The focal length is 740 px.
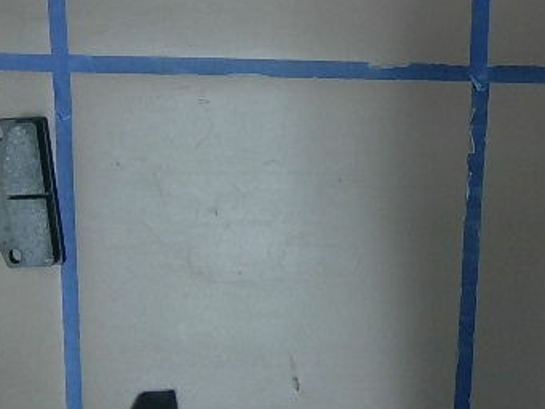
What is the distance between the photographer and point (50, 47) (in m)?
0.433

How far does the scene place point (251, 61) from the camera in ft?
1.383

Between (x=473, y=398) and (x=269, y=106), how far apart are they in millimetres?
220

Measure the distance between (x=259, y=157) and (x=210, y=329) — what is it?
11.3cm

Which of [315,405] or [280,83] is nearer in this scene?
[280,83]

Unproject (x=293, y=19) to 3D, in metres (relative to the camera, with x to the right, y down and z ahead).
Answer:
(0.011, -0.104, 0.413)

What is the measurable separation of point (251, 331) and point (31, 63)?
0.205 meters

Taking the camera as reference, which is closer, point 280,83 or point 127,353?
point 280,83

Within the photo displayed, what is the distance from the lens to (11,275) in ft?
1.553

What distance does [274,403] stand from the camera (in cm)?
47.7

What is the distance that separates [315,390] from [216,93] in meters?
0.194

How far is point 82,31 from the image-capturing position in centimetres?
42.8

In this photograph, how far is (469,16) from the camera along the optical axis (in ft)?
1.318

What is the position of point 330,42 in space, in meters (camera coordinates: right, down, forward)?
(0.032, -0.092, 0.414)

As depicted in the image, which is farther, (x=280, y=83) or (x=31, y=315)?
(x=31, y=315)

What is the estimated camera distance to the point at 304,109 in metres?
0.426

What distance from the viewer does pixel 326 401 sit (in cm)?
47.3

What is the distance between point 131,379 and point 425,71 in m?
0.262

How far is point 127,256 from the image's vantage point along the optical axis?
1.515 feet

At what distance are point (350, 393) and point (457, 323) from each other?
0.080 meters

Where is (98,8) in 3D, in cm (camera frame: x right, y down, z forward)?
(-9.9, -11.1, 42.4)
